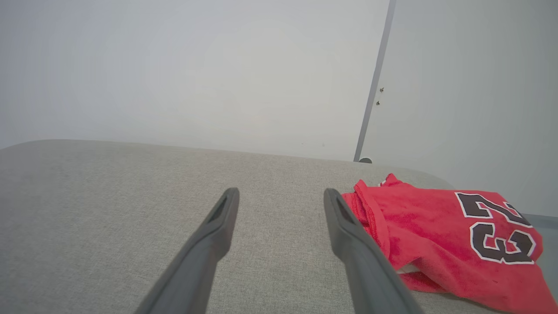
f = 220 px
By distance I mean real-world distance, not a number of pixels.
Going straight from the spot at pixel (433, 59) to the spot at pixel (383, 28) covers 16.2 centimetres.
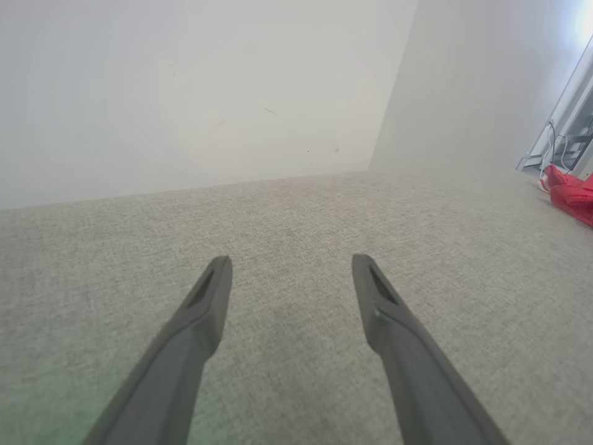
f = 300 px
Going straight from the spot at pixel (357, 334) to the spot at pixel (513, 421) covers 5.8 centimetres.
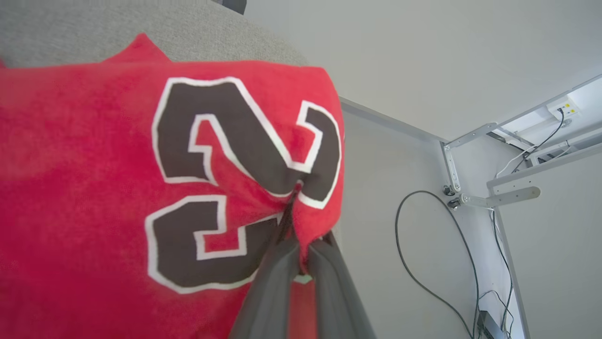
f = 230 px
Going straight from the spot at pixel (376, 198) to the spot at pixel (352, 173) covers 11.4 centimetres.
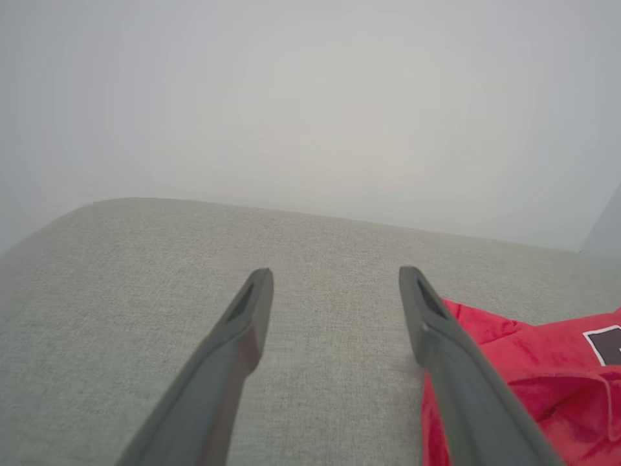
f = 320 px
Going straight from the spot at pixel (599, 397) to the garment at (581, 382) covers 1.0 centimetres.
